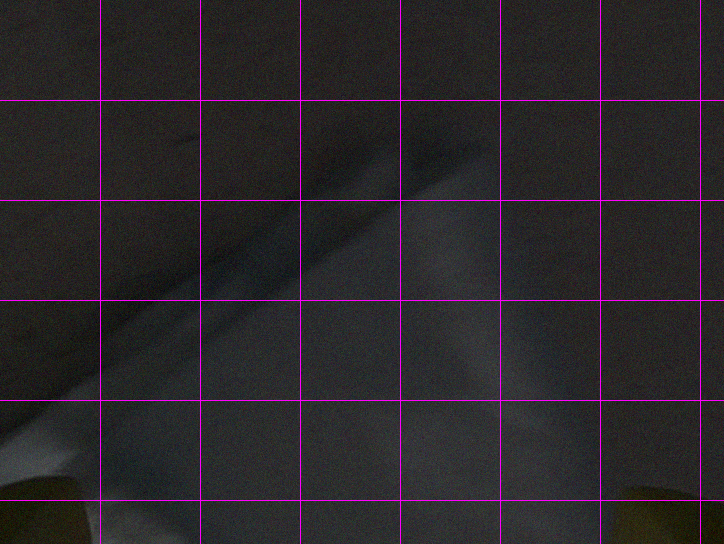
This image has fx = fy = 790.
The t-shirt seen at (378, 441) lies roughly 6in from the fingertips.
